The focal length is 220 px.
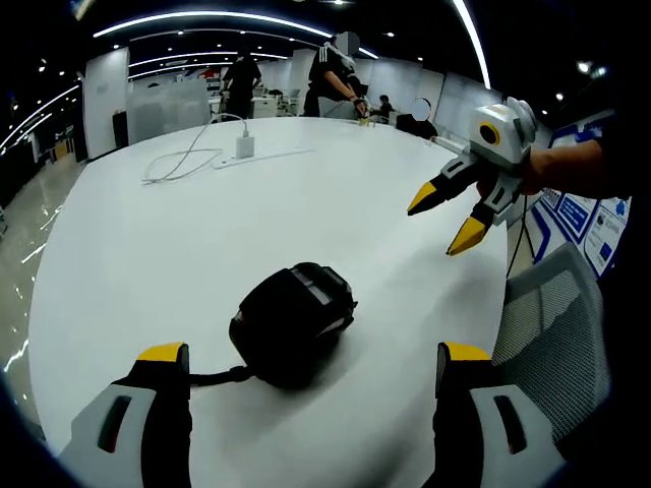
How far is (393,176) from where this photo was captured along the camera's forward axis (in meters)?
0.540

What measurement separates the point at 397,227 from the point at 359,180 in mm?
176

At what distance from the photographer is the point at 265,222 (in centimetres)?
29.5

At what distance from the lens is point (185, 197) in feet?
1.032

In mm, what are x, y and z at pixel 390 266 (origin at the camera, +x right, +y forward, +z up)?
(89, 266, -23)

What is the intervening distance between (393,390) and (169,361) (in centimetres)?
16.9

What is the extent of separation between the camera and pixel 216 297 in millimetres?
192

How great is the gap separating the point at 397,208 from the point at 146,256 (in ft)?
1.384

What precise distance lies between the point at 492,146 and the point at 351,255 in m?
0.222

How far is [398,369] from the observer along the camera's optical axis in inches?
6.50

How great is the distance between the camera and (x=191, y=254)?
0.742 feet

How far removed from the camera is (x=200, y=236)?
0.824 ft

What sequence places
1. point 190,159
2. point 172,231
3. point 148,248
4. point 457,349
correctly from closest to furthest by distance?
point 457,349 → point 148,248 → point 172,231 → point 190,159

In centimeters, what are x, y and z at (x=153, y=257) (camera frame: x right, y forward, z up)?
(-20.8, 20.8, -1.1)

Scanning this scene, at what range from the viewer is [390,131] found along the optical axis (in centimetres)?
133.2

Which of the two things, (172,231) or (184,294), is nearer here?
(184,294)

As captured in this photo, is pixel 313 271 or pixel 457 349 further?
pixel 313 271
